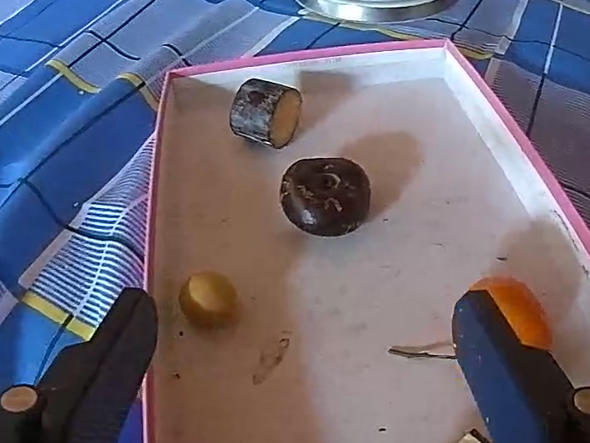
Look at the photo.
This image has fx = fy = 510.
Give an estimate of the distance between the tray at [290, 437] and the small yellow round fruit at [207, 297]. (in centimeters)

6.4 cm.

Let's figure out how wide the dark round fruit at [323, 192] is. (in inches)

1.6 in.

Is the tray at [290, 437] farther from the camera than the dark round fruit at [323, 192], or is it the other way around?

The dark round fruit.

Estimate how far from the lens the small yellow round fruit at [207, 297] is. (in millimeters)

197 mm.

